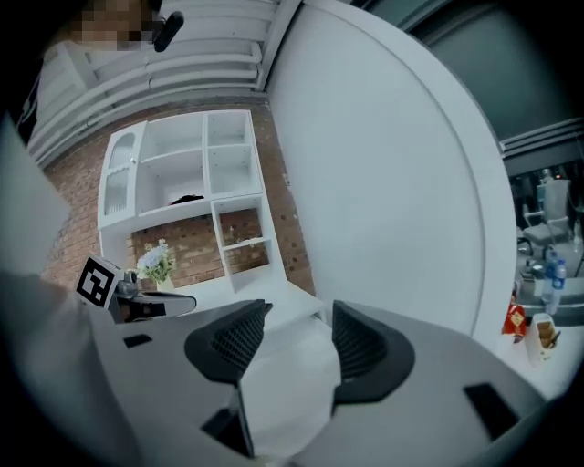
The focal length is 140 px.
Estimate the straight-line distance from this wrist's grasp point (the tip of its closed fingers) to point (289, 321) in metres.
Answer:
0.324

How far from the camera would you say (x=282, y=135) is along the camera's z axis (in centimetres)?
104.9

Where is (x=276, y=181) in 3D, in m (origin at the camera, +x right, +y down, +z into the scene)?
(-0.157, -0.430, 1.091)

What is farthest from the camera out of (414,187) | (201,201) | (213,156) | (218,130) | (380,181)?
(218,130)

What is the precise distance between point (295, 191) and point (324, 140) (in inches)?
18.73

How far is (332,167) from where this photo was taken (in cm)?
66.3

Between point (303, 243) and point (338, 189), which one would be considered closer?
point (338, 189)

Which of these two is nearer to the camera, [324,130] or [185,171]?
[324,130]

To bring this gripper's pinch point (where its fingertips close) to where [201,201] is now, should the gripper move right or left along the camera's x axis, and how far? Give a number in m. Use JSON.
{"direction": "left", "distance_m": 0.460}

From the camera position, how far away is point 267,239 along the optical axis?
2.356ft

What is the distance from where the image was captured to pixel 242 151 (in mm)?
763

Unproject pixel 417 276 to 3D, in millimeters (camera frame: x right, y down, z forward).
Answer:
(443, 156, 391)

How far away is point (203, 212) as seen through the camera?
0.770 m

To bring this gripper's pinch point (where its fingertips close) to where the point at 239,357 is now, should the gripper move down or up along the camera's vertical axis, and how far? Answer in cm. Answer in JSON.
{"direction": "down", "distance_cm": 2.9}

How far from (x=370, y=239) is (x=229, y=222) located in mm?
878

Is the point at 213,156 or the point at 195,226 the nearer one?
the point at 213,156

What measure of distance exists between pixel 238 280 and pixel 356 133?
3.191 ft

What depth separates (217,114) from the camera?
667 millimetres

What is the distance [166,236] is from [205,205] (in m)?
0.437

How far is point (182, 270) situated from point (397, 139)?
132.4 centimetres

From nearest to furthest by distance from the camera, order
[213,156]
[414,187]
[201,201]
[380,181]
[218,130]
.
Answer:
[414,187] < [380,181] < [201,201] < [213,156] < [218,130]

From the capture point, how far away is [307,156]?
0.829 metres

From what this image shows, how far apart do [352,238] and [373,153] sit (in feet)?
1.294

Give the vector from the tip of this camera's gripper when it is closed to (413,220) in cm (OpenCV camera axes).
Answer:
(40.8, -9.9, 27.4)

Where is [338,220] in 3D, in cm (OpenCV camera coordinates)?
(23.2, -7.4, 72.2)

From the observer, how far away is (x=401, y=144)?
34.5 centimetres

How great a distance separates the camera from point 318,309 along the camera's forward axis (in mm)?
399
